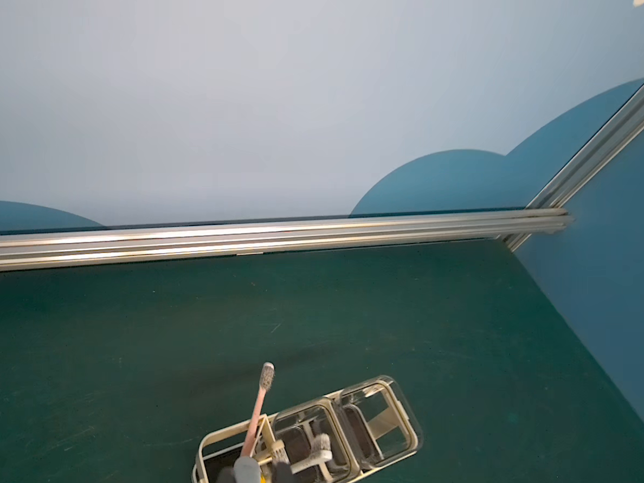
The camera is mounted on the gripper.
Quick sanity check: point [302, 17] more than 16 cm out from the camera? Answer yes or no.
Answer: Yes
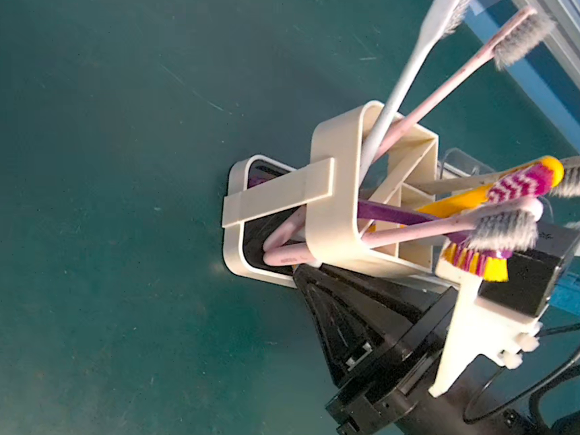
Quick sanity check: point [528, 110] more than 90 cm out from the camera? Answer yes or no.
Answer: No
